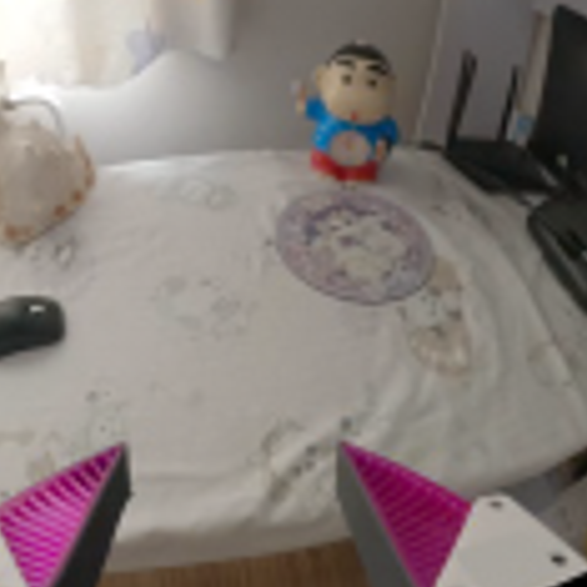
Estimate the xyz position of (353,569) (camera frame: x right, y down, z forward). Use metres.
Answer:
(0.184, 0.732, 0.995)

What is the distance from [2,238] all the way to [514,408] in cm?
69.5

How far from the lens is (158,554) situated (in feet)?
1.069

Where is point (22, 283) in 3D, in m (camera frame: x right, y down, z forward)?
(-0.338, -0.012, 0.478)

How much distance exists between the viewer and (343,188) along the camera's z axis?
2.231 feet

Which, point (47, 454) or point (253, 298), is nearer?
point (47, 454)

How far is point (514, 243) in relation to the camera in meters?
0.648

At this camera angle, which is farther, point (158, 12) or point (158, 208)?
point (158, 12)

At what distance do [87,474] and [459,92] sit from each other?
2.692 ft

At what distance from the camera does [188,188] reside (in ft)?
2.116

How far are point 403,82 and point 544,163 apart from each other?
39.3cm

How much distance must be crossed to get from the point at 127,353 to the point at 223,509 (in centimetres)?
19.3

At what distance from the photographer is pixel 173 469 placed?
14.34 inches

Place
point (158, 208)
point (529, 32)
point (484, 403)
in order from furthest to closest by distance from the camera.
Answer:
point (529, 32)
point (158, 208)
point (484, 403)

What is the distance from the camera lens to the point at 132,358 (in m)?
0.436

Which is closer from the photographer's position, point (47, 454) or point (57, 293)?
point (47, 454)

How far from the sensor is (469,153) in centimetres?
76.7

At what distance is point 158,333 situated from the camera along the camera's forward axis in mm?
462

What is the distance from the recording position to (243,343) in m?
0.469

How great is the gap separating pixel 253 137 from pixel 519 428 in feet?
2.641

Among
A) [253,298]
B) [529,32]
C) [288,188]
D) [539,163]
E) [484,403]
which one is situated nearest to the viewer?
[484,403]

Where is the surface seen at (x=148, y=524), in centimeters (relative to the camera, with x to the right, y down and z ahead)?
(-11.9, 20.0, 32.5)

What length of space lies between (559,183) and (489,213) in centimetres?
16.6
